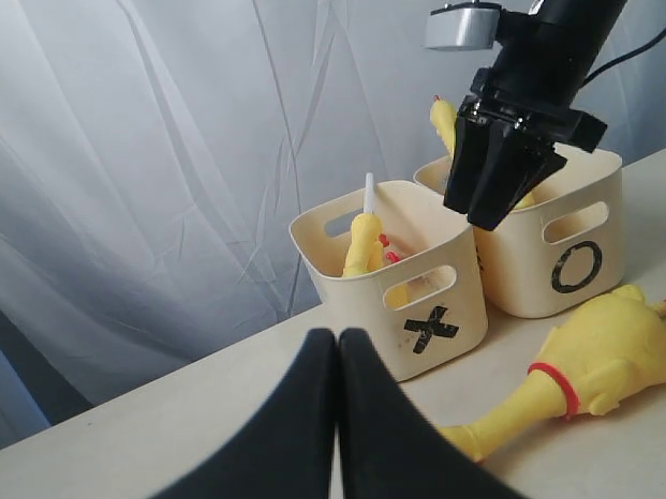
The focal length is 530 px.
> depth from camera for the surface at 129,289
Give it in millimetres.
886
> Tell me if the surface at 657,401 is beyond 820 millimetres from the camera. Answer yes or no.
no
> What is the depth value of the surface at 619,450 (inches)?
17.1
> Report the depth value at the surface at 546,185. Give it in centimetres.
72.4
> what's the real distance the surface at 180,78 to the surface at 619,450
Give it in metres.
0.683
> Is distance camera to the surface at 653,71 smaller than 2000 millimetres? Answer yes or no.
yes
